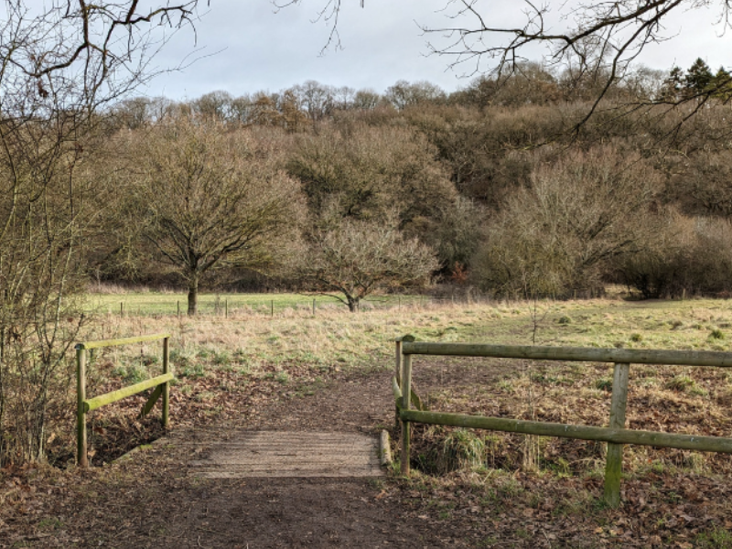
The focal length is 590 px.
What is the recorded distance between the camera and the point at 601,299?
1337 inches

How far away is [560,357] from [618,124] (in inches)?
139

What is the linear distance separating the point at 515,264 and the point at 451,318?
12.5 metres

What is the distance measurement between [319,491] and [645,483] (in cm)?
291

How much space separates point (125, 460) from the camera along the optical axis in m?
6.22

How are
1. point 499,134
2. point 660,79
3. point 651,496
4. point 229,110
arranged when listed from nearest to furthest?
point 651,496 → point 660,79 → point 229,110 → point 499,134

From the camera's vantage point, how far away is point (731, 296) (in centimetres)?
3264

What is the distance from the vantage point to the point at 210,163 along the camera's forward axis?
986 inches

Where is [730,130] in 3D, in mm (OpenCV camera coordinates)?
(4080, -1618, 6897)

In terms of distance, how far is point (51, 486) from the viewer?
17.8ft

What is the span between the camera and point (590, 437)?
4.79m

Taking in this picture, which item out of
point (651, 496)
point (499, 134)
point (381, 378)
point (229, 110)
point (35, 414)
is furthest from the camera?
point (499, 134)

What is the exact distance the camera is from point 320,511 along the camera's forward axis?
4.86 m

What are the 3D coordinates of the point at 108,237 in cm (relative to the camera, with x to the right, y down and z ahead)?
(-388, -56, 873)

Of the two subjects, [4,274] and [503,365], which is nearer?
[4,274]

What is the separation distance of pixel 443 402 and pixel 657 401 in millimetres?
3193

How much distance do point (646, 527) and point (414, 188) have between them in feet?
135

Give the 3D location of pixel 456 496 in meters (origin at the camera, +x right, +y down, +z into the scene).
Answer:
(0.77, 1.92, 5.18)

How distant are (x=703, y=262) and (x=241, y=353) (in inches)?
1227

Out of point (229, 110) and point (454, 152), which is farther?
point (454, 152)

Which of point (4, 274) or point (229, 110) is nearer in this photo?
point (4, 274)

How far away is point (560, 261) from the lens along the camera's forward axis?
33.5 metres

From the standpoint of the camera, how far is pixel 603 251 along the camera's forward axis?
3539 centimetres
